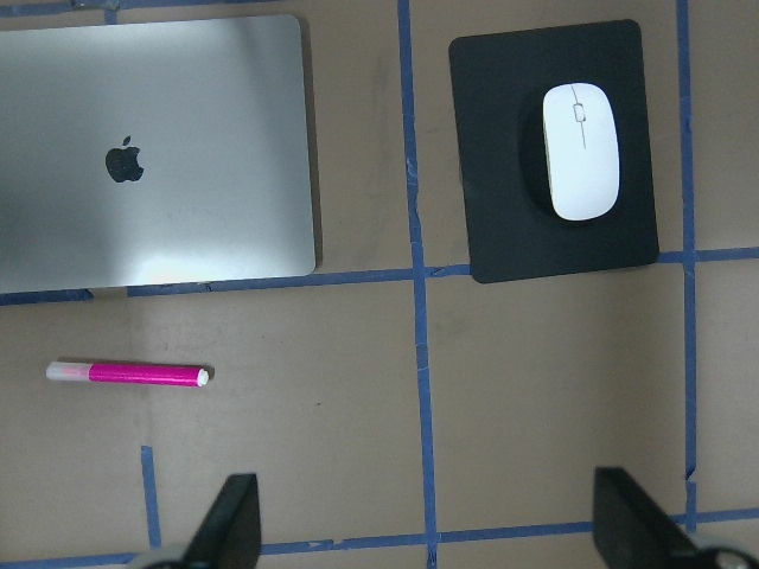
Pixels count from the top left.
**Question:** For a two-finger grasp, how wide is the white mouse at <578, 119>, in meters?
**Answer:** 0.058 m

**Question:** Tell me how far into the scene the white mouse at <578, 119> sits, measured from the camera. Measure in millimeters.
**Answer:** 439 mm

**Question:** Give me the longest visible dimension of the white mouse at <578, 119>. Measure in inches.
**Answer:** 4.3 in

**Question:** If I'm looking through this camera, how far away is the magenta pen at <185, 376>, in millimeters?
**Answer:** 461 mm

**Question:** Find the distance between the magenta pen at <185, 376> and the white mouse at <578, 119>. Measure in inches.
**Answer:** 15.1 in

